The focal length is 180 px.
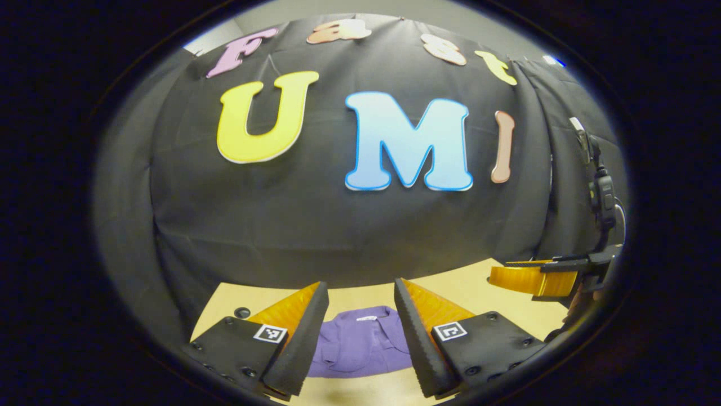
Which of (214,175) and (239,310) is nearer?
(239,310)

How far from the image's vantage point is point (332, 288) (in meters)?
0.556

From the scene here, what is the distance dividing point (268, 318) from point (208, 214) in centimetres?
62.6

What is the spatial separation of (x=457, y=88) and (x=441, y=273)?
32.32 inches

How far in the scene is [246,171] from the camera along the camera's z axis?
46.0 cm

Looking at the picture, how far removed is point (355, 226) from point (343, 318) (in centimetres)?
30.4

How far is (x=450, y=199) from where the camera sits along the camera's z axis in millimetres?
532

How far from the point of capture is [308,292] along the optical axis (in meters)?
0.115

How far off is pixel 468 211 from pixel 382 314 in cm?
47.3

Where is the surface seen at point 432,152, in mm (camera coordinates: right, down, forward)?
(215, -183, 487)

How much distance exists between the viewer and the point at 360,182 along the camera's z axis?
48.0 cm

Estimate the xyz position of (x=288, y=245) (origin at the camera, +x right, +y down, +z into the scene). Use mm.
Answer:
(-216, 131, 498)

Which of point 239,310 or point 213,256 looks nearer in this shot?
point 239,310

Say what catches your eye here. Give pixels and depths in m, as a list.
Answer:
- table (467, 290): 0.500 m

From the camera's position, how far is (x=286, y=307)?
0.089 m

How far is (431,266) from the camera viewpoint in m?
0.605

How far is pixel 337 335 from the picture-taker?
33.7 centimetres

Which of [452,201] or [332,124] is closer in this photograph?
[332,124]
